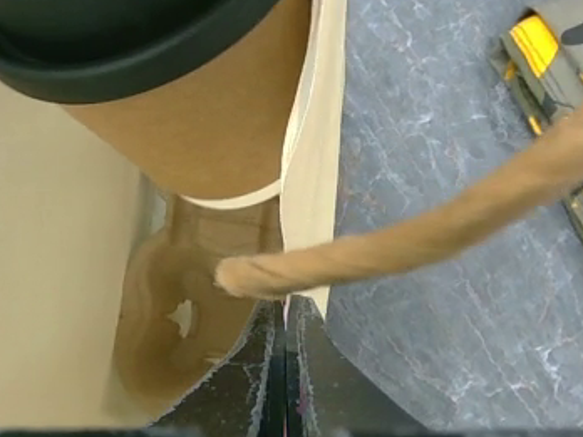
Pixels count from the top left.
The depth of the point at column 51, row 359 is 0.259 m.
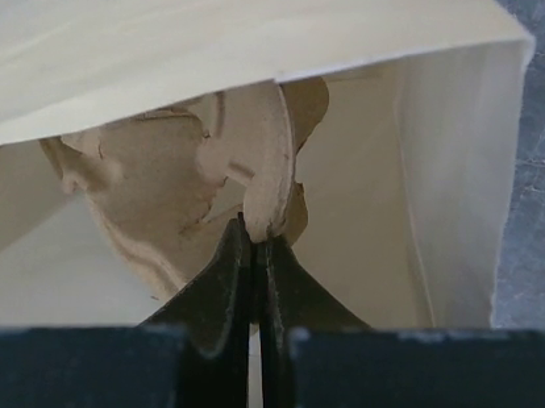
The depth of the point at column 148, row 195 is 0.119 m.
